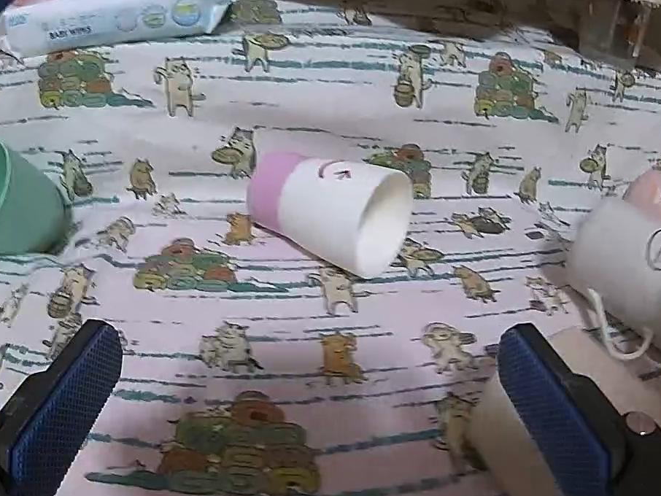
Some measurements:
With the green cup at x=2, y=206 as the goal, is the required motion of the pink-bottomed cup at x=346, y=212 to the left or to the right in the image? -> left
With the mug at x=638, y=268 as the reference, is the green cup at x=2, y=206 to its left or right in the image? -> left
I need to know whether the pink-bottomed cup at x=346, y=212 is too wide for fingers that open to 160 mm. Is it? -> no
